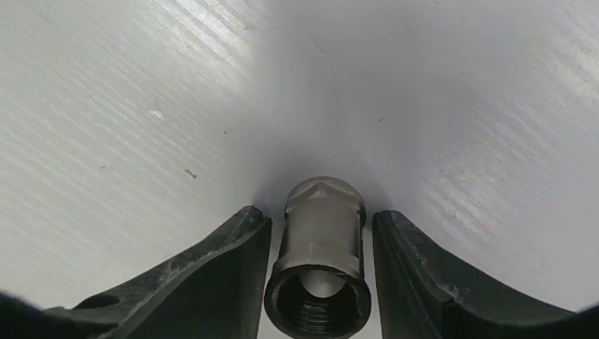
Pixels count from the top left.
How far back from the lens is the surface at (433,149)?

About 0.137 meters

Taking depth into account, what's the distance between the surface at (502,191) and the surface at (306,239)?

About 0.065 meters

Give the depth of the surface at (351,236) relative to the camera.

About 0.129 meters

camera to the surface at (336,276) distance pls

About 0.130 meters

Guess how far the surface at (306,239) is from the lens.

About 0.125 meters

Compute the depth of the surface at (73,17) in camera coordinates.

About 0.131 meters

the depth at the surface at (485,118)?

About 0.132 meters

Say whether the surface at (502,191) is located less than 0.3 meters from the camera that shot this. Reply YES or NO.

YES

